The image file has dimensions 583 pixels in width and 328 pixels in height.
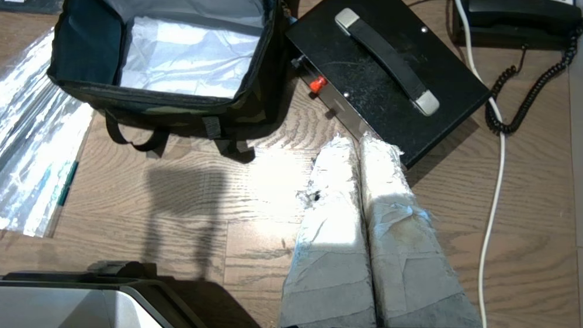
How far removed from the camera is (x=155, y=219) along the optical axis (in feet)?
2.262

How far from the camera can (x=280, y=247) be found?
2.165 feet

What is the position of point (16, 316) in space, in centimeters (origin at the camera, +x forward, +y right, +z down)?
(41.9, -29.0, 16.1)

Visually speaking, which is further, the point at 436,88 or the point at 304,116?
the point at 304,116

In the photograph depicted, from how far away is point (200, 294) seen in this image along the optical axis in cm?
66.0

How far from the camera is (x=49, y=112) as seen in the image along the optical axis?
708 millimetres

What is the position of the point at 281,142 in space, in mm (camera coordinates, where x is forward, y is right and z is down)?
(690, -17, -39)

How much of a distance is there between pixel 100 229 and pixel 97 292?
31.1 centimetres

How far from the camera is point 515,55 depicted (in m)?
0.665

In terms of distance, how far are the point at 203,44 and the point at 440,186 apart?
510 millimetres

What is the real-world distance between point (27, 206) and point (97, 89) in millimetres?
287

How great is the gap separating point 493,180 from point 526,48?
0.254 meters

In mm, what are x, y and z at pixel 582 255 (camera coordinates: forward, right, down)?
(601, 504, 158)

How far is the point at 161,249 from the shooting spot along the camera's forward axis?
2.229 feet

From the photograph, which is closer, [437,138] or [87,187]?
[437,138]

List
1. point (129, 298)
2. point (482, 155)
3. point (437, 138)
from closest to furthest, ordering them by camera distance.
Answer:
1. point (129, 298)
2. point (437, 138)
3. point (482, 155)

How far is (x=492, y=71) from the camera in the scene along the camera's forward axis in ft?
2.190

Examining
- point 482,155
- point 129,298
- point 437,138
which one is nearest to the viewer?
point 129,298

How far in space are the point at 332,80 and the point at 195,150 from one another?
11.67 inches

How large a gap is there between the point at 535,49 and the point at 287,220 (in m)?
0.555

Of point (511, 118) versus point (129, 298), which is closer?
point (129, 298)

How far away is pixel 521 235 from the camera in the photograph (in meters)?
0.621

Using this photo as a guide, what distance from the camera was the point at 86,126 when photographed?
0.722 meters
